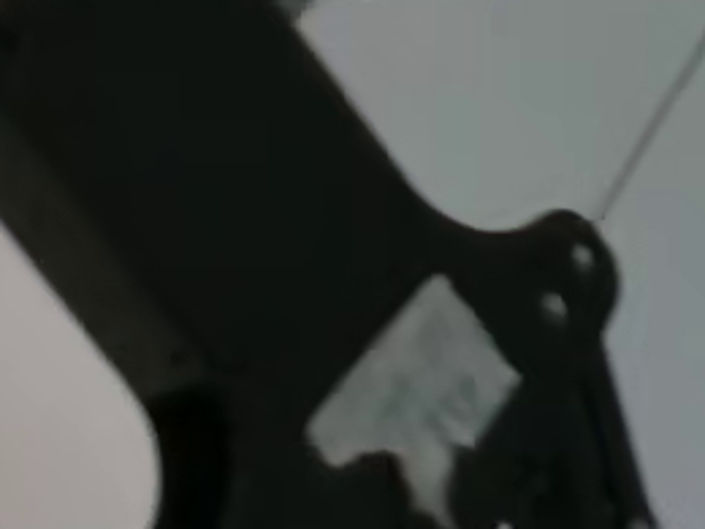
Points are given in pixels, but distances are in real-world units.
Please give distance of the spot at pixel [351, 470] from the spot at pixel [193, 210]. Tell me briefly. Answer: roughly 1.3 inches
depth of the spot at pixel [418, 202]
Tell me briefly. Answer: Around 7.3 inches.
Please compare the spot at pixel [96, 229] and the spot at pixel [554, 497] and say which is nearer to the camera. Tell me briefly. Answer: The spot at pixel [96, 229] is in front.
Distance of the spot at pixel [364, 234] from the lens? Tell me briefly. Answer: It's about 7.1 inches away.
